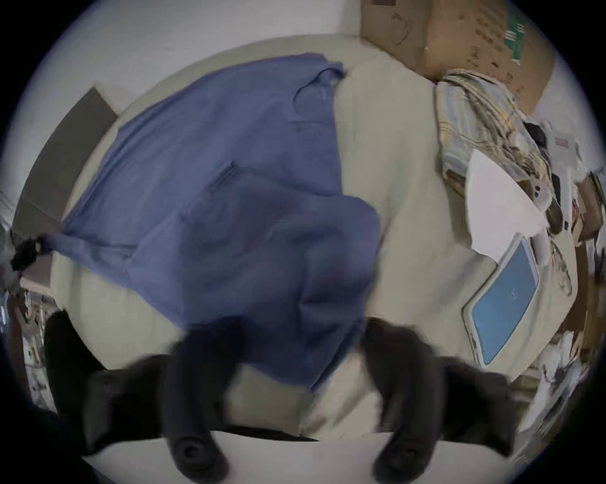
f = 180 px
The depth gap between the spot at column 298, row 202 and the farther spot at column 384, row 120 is 2.9 cm.
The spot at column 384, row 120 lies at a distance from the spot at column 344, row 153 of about 8.5 cm.
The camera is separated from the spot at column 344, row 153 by 15.1 cm.
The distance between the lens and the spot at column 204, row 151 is 16.6 cm.
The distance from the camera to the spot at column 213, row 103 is 18.2 cm.
